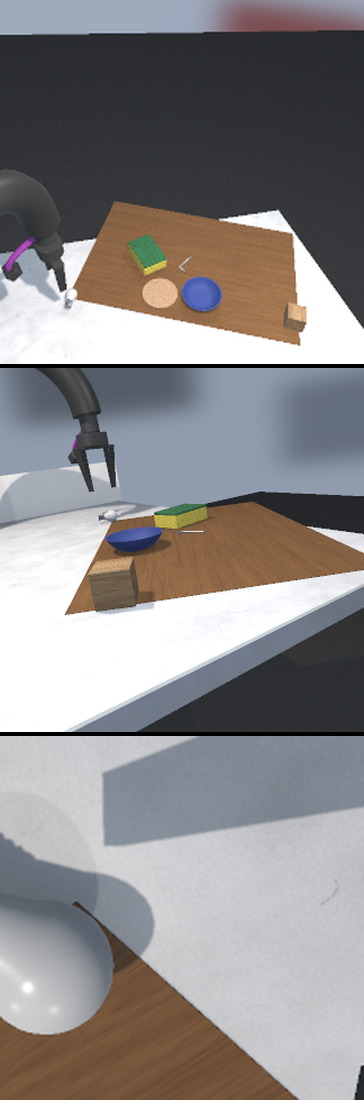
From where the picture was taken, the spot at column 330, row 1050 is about 22.7 centimeters away.
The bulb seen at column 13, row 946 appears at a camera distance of 16.9 centimeters.
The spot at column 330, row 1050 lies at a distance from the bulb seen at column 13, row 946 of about 9.9 centimeters.
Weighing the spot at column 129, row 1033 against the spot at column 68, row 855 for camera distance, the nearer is the spot at column 68, row 855.
